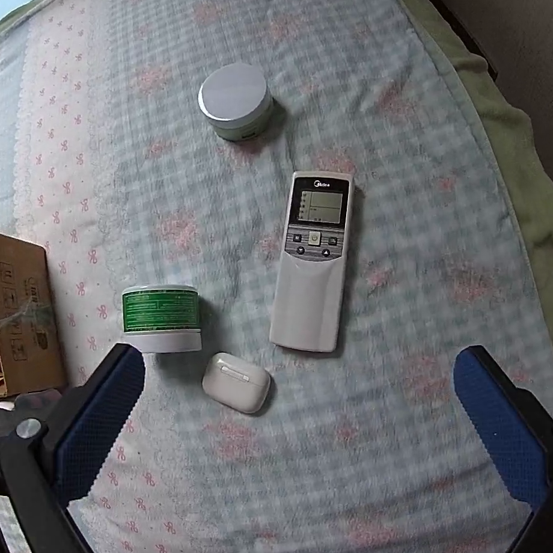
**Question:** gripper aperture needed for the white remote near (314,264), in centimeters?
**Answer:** 5.9cm

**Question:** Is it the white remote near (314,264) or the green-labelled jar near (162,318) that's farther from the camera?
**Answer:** the white remote

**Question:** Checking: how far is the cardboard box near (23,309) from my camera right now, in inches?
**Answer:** 12.4in

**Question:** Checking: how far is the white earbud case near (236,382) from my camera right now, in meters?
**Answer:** 0.315m

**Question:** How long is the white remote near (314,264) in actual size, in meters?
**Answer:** 0.164m

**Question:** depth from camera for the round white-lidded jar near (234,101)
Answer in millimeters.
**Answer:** 339mm

